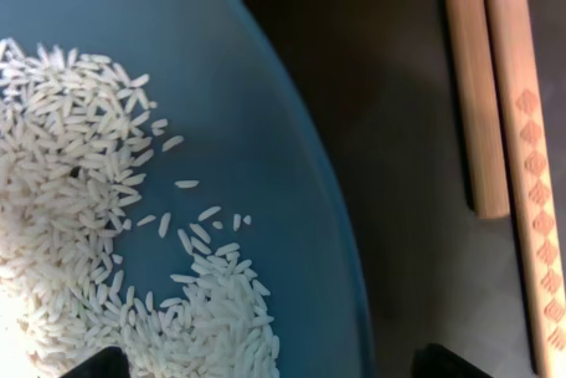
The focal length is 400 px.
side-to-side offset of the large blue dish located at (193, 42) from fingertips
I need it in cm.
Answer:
Left 1.5 centimetres
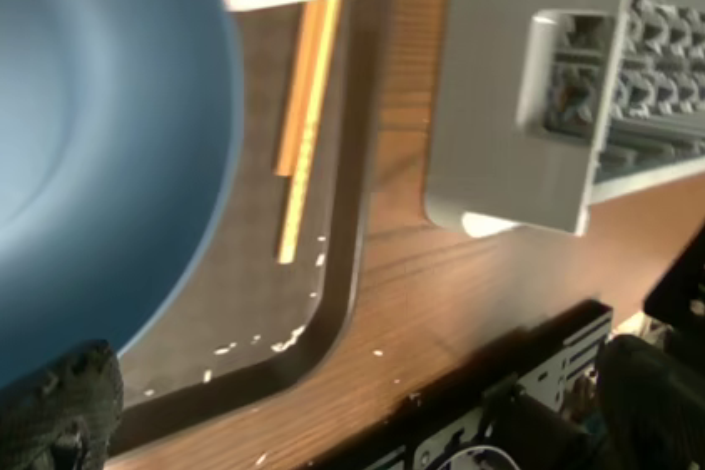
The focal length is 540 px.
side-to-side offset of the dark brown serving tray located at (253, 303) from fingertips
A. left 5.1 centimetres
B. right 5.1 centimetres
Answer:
A.
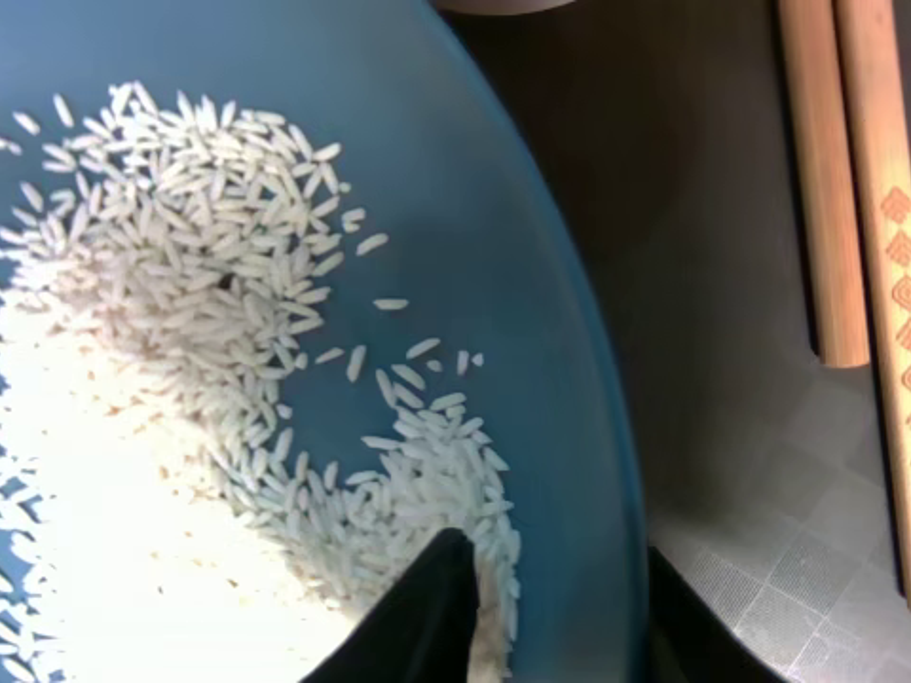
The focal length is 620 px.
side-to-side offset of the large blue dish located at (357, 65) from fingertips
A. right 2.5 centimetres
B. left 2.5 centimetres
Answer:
B.
